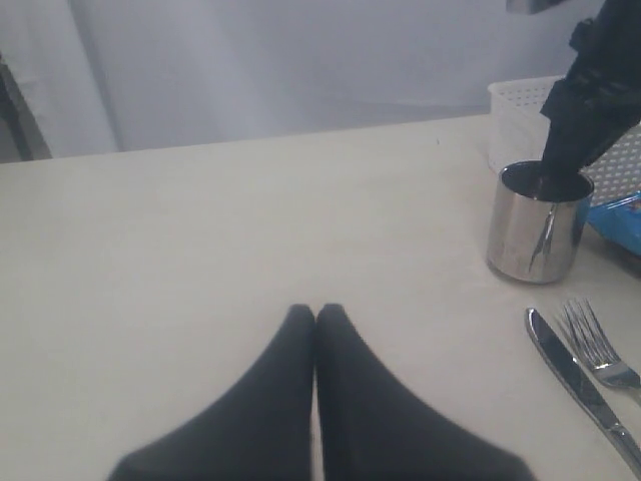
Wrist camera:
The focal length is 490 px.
[request] Distance of the basket from the lens? Answer "skip" if you can't see it.
[reply] 48.5 cm, roughly.
[request] Find the table and give the pixel. Answer "skip" if you can't see it.
[reply] x=251, y=221
